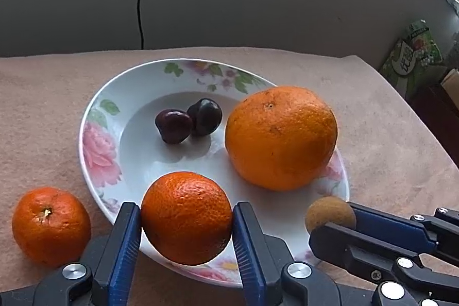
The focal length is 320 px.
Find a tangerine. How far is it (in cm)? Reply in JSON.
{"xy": [186, 218], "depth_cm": 10.8}
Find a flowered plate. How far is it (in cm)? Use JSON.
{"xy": [111, 158], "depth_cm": 18.1}
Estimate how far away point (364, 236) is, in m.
0.120
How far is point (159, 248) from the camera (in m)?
0.114
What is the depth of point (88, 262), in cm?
8.5
